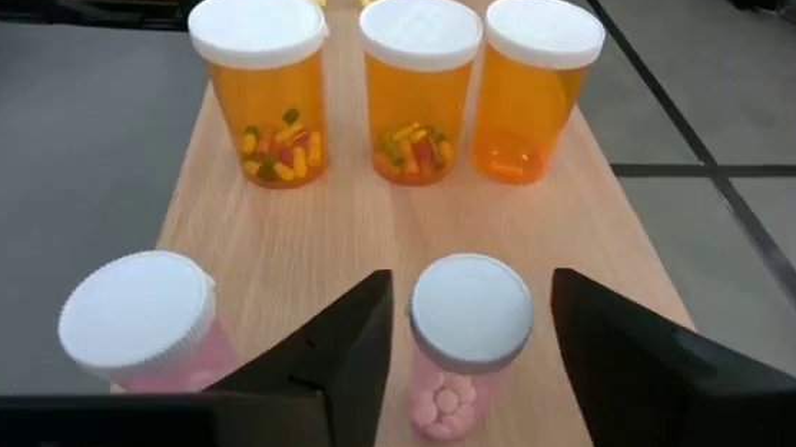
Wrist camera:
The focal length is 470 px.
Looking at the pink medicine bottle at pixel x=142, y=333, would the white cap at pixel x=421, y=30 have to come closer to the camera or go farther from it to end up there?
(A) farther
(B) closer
B
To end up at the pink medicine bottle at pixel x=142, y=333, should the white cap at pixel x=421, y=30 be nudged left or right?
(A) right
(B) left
B
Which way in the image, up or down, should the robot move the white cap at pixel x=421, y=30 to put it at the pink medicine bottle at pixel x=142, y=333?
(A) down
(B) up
A
